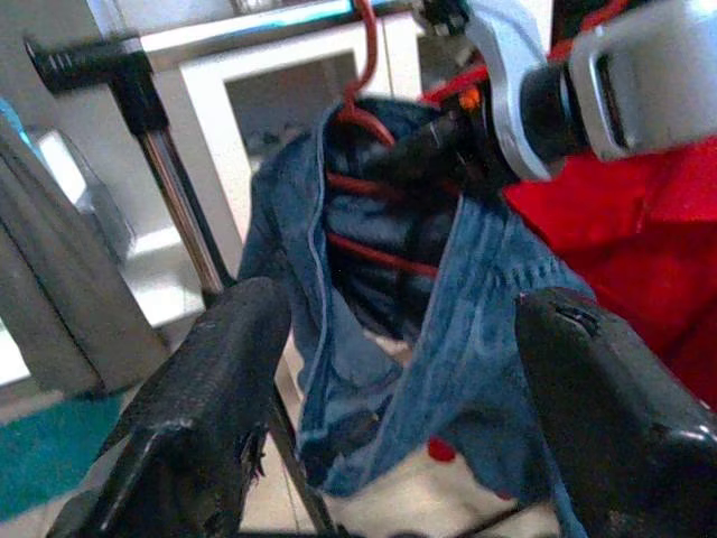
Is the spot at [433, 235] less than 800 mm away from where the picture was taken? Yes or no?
yes
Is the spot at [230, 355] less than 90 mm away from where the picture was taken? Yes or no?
yes
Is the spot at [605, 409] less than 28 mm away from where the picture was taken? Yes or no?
no
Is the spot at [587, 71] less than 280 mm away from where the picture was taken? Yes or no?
yes
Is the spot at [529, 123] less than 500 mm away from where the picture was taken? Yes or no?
yes
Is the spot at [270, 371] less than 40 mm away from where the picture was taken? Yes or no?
no
